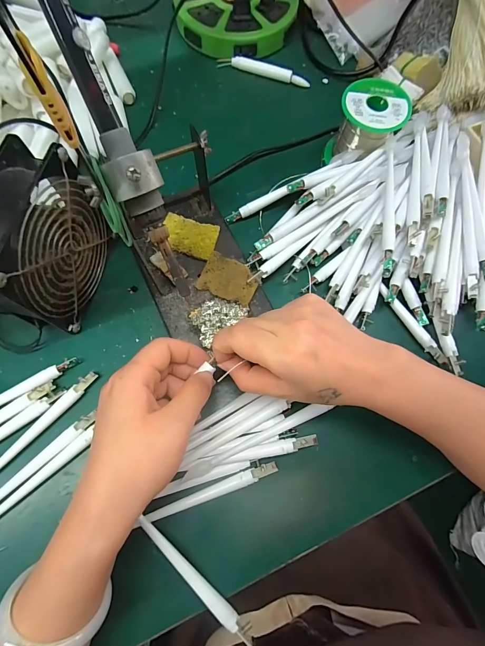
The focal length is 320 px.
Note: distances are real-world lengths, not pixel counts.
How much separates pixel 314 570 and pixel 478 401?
24.7cm

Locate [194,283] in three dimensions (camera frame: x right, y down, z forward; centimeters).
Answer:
(-4.7, -3.9, 31.6)

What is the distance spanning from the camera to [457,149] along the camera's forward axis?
32.2 cm

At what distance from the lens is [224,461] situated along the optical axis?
0.857 ft

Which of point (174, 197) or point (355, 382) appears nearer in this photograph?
point (355, 382)

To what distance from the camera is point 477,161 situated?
1.085 ft

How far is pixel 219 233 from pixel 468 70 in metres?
0.32

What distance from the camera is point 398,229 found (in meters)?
0.31

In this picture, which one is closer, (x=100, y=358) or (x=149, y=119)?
(x=100, y=358)

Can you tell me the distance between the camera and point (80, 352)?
1.003ft

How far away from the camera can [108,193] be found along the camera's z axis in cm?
17.8

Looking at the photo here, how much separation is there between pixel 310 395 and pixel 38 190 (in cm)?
23.5

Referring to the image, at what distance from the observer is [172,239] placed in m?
0.33

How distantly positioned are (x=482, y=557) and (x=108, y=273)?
0.41m

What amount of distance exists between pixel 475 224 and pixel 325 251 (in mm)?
140

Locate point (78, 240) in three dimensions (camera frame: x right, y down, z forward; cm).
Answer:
(-14.0, -7.1, 27.6)

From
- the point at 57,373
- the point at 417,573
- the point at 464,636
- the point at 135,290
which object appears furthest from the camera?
the point at 417,573

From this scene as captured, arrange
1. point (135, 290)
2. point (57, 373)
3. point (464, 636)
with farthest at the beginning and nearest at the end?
point (135, 290)
point (57, 373)
point (464, 636)

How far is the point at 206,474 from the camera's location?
25.7 centimetres

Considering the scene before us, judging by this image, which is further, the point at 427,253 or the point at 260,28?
the point at 260,28

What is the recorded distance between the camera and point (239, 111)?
0.40 meters

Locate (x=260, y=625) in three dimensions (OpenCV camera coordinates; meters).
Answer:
(0.017, 0.291, 0.310)

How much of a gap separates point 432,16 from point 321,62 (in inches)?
5.02
